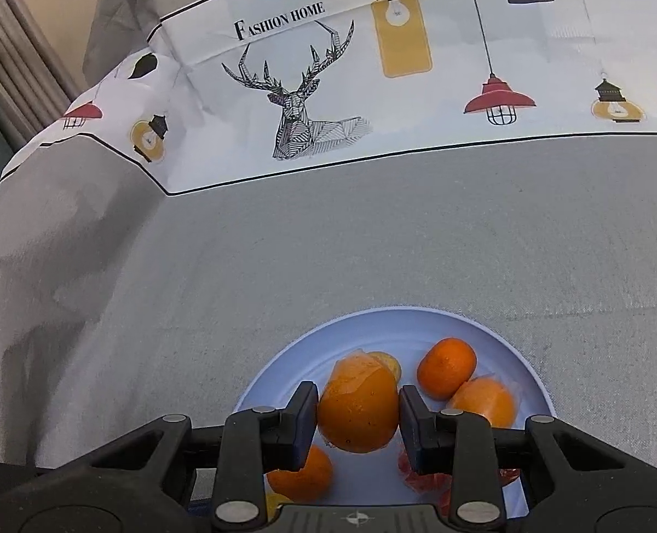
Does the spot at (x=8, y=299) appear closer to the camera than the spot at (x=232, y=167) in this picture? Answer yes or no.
yes
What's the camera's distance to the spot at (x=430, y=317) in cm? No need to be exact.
25
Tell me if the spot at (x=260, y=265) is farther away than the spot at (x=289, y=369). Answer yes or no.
yes
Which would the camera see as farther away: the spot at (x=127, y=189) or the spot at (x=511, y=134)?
spot at (x=127, y=189)
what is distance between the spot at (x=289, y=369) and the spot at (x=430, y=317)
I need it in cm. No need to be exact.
10
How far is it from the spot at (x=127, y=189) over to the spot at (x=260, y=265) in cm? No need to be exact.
22
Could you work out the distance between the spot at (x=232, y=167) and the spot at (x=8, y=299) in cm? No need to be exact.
32
